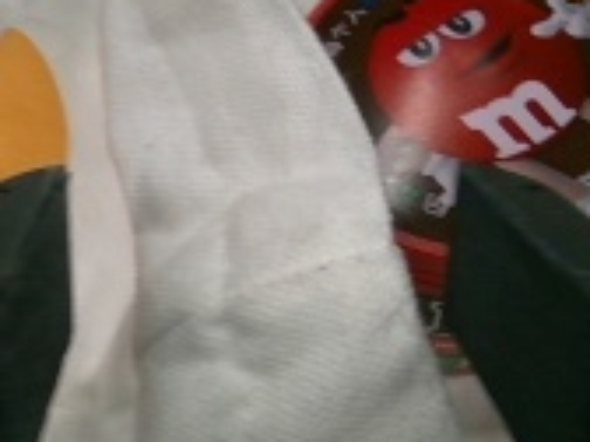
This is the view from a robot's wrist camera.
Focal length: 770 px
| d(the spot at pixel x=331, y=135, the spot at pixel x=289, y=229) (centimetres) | 1 |
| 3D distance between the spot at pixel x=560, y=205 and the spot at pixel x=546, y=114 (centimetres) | 4 |
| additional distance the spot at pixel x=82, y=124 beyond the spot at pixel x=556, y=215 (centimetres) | 11 |
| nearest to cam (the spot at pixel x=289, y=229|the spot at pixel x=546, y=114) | spot at pixel x=289, y=229 |
